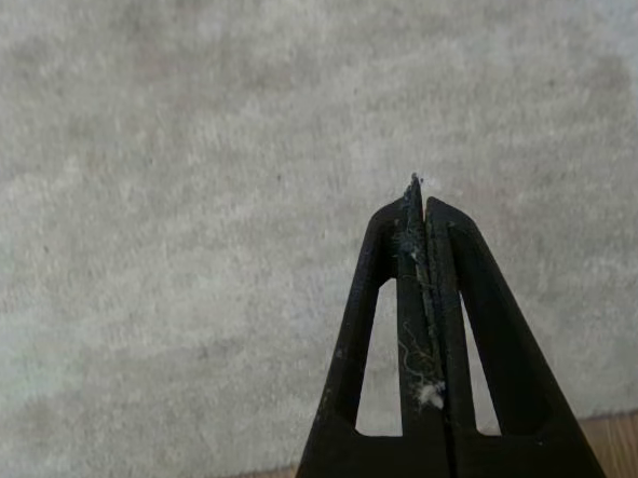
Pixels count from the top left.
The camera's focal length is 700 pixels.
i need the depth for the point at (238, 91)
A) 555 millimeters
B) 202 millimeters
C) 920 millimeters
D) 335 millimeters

A)

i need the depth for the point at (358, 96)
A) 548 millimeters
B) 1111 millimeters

A)

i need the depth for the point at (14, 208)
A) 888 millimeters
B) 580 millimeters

B)

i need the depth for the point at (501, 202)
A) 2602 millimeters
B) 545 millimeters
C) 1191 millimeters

B)

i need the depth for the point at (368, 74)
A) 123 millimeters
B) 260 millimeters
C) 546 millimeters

C)

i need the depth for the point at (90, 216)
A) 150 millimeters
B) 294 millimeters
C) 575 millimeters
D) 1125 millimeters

C)

